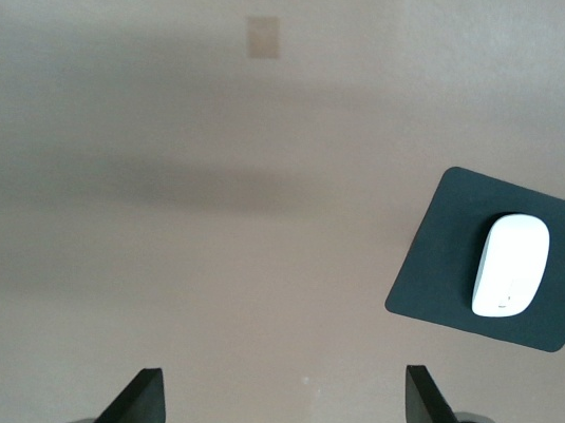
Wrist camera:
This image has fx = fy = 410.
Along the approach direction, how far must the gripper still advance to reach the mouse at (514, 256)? 20.5 centimeters.
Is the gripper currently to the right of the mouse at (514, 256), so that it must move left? No.
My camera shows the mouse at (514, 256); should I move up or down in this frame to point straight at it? Up.
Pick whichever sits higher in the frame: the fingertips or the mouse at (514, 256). The mouse at (514, 256).
